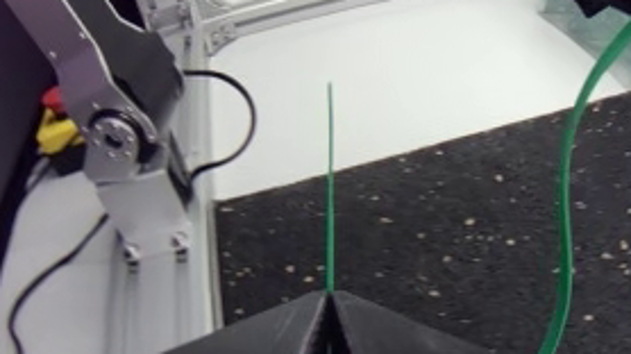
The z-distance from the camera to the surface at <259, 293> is 36.1 cm.
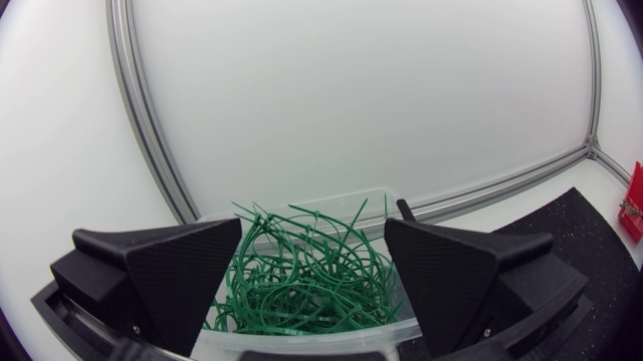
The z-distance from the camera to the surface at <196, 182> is 42.9 cm.
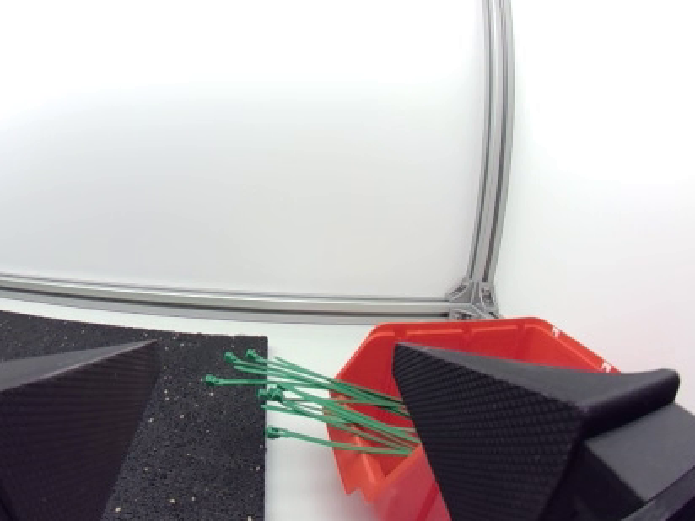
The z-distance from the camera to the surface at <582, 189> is 43.7 cm.
